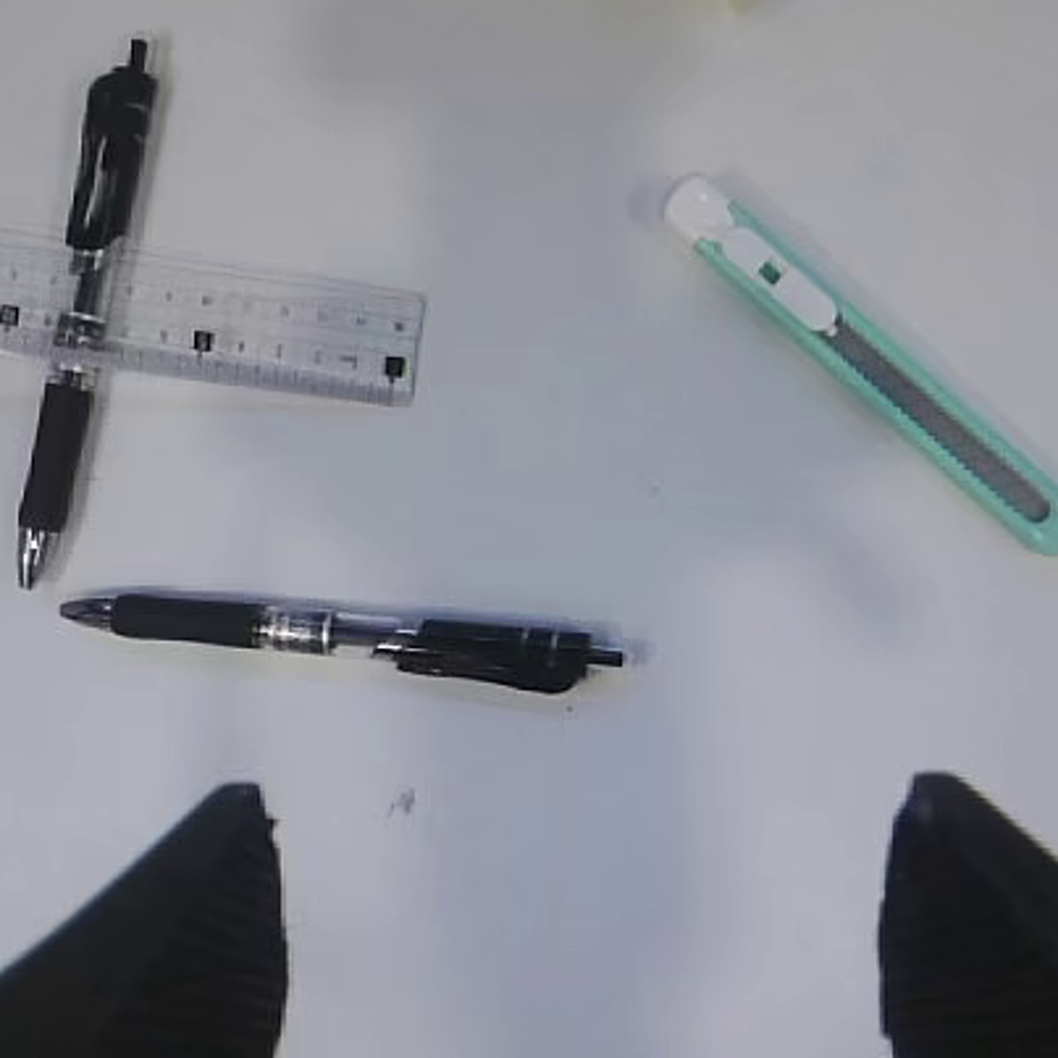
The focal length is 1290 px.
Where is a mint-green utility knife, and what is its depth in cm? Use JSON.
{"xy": [875, 360], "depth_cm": 31.2}
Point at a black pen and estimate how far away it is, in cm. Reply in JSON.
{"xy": [342, 639], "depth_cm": 32.6}
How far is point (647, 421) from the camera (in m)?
0.327
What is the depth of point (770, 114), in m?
0.326
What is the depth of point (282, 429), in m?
0.339
